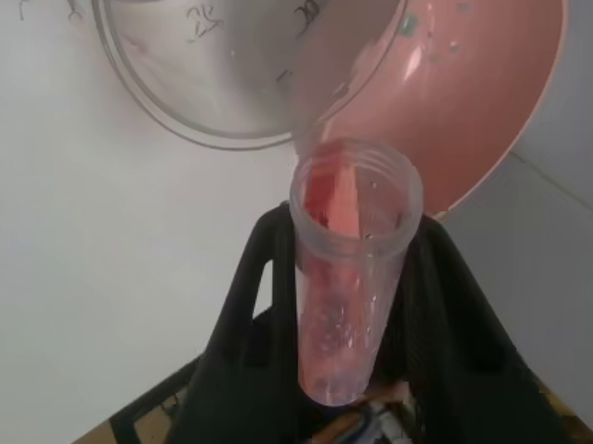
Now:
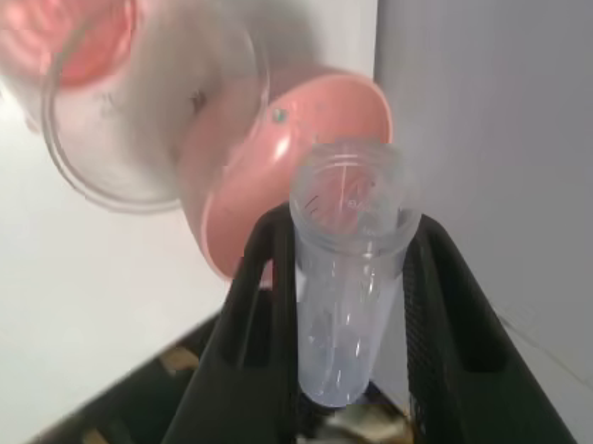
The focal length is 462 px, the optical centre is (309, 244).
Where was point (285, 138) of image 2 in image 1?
[416, 53]
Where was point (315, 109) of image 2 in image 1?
[455, 11]
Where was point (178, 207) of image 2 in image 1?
[288, 141]
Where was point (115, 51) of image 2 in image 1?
out of view
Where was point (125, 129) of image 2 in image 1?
[224, 49]
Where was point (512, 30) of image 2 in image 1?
out of view
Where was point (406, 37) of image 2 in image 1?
out of view
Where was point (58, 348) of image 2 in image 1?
[167, 294]
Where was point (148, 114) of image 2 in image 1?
[250, 28]
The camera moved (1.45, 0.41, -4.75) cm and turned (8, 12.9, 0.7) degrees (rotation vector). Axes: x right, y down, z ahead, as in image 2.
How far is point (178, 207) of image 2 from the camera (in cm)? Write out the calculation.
In image 1: (288, 141)
Lens distortion: small
Without the rotation = (288, 141) rotated by (-8, -12.9, -0.7) degrees = (181, 206)
Parallax in x = 181 - 178 = 3 px, too small to triangulate
Depth by eye ≈ 32.5 cm
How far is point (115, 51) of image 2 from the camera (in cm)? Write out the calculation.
In image 1: out of view, so can't triangulate
Depth by eye ≈ 23.0 cm
